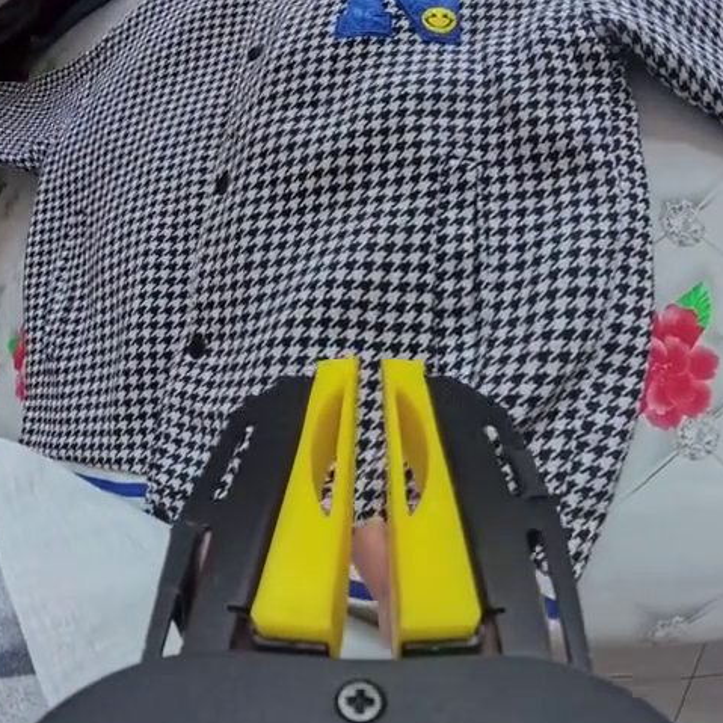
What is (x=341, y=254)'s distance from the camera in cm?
27.9

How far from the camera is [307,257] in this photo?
11.57 inches

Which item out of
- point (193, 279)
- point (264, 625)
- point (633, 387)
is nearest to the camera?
point (264, 625)

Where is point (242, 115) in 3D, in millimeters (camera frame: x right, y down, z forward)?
(-97, -207, 313)

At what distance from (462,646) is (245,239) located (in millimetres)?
303

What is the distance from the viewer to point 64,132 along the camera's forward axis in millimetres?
391

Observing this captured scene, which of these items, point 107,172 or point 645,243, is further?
point 107,172

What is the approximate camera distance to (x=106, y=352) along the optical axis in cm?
34.8

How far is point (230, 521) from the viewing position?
7.3 cm

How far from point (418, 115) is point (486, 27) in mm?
108

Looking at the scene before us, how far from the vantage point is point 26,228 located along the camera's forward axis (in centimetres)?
46.8

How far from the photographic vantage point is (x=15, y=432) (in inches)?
17.35

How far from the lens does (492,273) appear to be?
0.855ft

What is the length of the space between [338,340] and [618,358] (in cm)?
17.6

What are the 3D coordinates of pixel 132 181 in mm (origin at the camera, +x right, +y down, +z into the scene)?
(-219, -175, 351)

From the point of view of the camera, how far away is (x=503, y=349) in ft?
0.829

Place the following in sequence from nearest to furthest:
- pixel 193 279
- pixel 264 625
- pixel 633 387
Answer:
pixel 264 625, pixel 633 387, pixel 193 279

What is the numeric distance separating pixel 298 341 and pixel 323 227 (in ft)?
0.280

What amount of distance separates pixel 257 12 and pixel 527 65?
27.2cm

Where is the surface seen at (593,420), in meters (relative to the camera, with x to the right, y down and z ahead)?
(0.139, 0.034, 0.231)

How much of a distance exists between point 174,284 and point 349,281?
165 mm

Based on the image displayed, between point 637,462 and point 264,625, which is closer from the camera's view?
point 264,625
